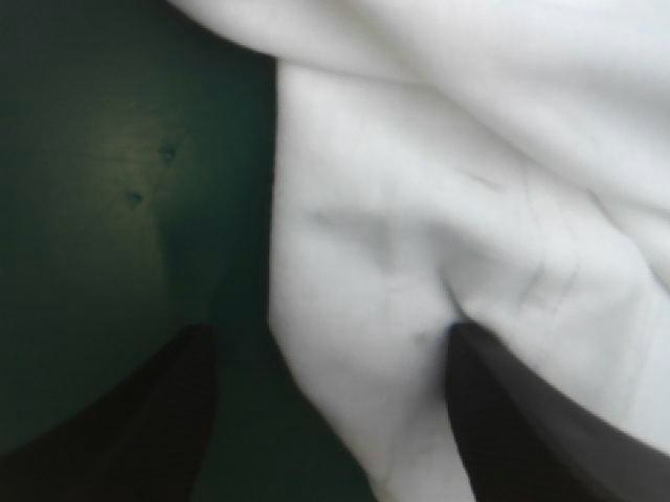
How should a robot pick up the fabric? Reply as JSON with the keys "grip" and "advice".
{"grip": "gentle pinch", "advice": "Pinch a fold or a free edge and lift slowly so the fabric does not slip or snag."}
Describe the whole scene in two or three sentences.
A piece of white fabric with soft folds and creases lies on a dark green surface, covering much of the right side of the view. Two dark, blurry gripper fingers reach in from the bottom edge. A patch of light falls on the surface at the left, where there are a couple of small marks.
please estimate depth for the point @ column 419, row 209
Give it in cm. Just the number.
10.7
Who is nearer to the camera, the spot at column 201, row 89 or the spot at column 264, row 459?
spot at column 201, row 89
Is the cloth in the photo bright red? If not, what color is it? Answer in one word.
White
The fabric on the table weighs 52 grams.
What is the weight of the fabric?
The fabric weighs 52 grams.
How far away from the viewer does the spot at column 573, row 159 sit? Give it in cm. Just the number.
10.4
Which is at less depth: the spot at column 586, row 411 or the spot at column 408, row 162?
spot at column 586, row 411
